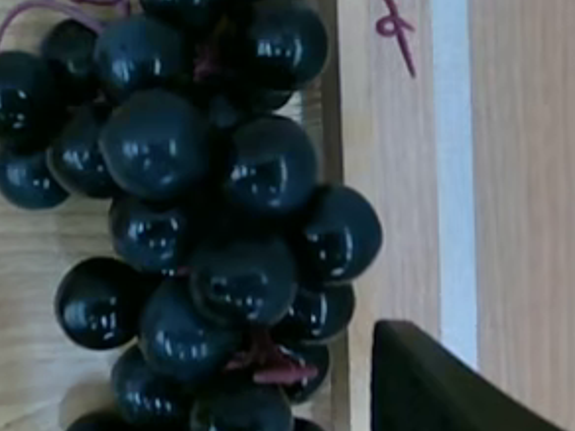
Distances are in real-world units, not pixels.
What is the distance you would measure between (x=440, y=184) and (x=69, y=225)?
0.109m

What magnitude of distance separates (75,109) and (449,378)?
0.106 metres

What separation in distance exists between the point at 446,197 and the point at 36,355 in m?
0.126

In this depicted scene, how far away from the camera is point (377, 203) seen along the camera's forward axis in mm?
228

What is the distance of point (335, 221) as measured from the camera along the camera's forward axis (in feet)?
0.512

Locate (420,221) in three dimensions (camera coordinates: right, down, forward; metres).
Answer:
(0.040, 0.001, 0.233)

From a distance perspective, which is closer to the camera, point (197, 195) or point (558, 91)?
point (197, 195)

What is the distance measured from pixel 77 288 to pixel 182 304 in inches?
1.11

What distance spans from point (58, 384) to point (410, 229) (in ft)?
0.360

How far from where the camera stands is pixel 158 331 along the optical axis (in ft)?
0.519

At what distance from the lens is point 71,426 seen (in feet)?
0.635

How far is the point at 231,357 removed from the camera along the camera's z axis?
16.0cm

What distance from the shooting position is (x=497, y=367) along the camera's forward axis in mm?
249

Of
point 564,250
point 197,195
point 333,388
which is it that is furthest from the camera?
point 564,250

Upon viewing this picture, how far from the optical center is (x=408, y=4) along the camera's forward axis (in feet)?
0.720

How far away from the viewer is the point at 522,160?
239mm

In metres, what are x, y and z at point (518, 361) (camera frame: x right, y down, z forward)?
(0.073, 0.046, 0.251)

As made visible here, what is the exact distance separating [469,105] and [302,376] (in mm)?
109

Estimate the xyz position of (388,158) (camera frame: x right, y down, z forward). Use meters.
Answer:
(0.030, -0.017, 0.226)

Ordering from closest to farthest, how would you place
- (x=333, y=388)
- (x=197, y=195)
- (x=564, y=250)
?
(x=197, y=195)
(x=333, y=388)
(x=564, y=250)

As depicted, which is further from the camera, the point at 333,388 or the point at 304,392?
the point at 333,388

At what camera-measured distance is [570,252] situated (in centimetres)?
24.9
